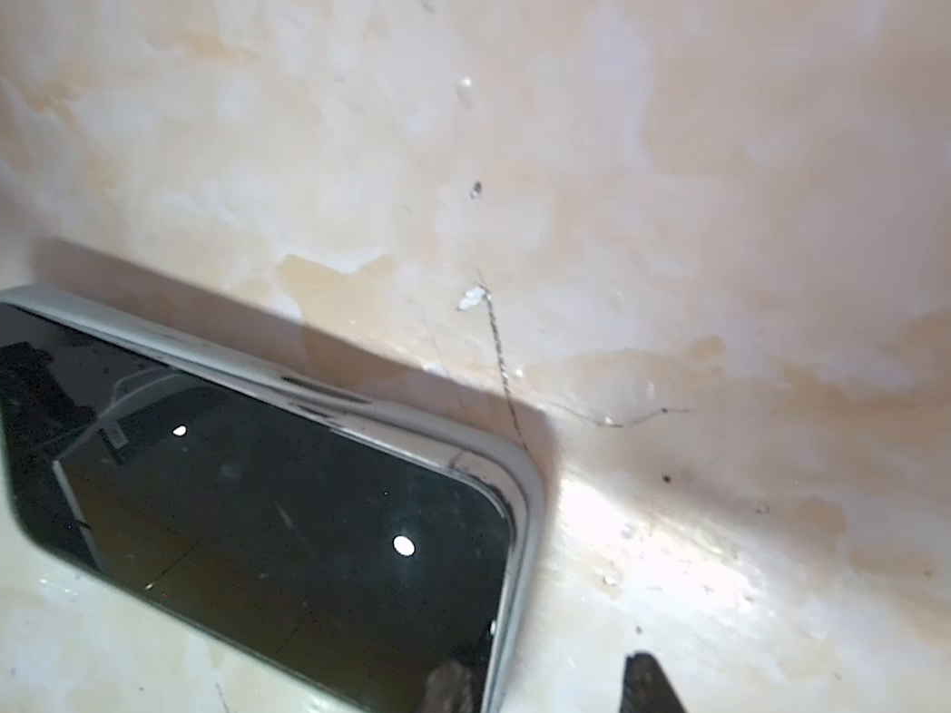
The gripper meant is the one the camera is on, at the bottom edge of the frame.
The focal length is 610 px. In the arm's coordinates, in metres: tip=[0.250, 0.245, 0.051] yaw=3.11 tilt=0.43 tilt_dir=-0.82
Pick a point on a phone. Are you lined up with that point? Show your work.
Phone: pixel (327, 522)
Where the gripper would land: (592, 557)
Error right in the picture ≈ -0.058 m
Error up in the picture ≈ 0.005 m
Picture right, in the arm's axes = (cos(yaw), sin(yaw)) = (cos(3.11), sin(3.11)) = (-1.000, 0.032)
Picture up, in the arm's axes = (-sin(yaw), cos(yaw)) = (-0.032, -1.000)
Move = error right × picture right + error up × picture up = -0.058 × (-1.000, 0.032) + 0.005 × (-0.032, -1.000) = (0.058, -0.007) m
Target = tip + move = (0.250, 0.245) + (0.058, -0.007) = (0.308, 0.238) m
Length of the move = √(0.058² + (-0.007)²) = 0.058 m
Lined up (within 0.02 m)? 0.058 ≥ 0.02, so no
